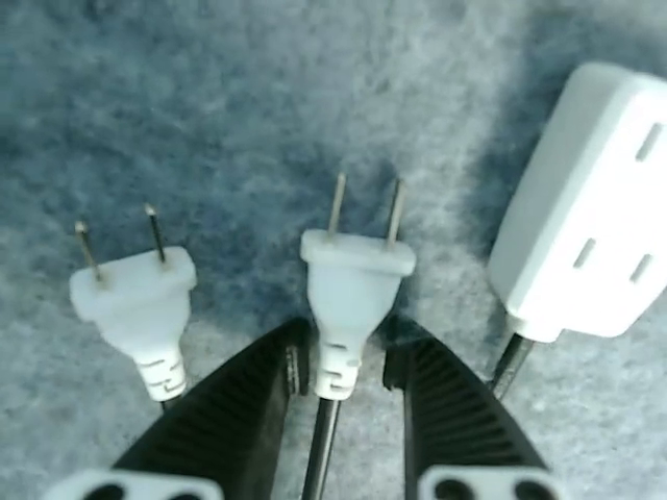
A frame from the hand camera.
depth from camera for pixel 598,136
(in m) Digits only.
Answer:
0.078
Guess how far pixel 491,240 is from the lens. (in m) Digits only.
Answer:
0.104
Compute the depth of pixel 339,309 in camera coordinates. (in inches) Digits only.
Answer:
4.0
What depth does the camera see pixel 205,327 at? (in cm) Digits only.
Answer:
11.3
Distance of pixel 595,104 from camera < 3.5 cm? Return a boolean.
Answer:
False
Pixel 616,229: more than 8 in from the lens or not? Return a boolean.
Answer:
False
